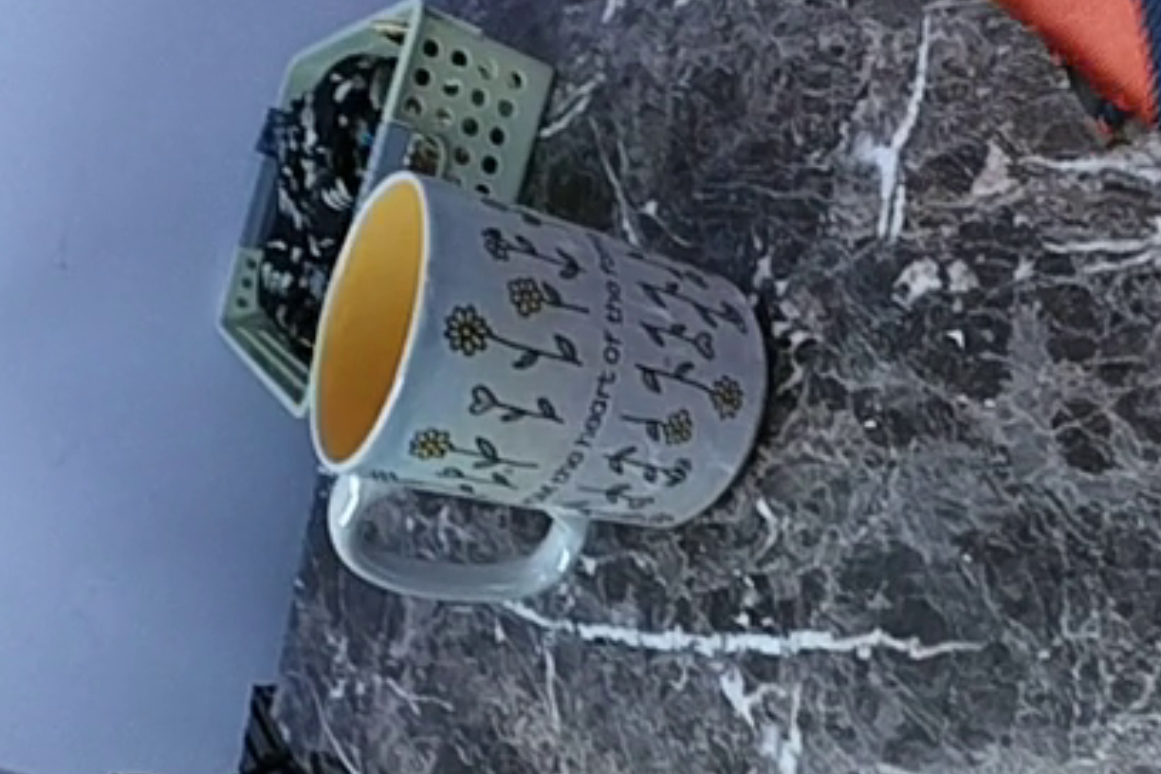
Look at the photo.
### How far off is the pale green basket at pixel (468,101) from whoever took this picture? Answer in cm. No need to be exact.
About 45 cm.

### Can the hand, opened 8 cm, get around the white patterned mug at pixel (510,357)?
no

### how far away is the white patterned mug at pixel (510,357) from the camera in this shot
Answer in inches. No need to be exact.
10 in from the camera.

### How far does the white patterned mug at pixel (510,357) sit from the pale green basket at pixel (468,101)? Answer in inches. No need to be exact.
~10 in

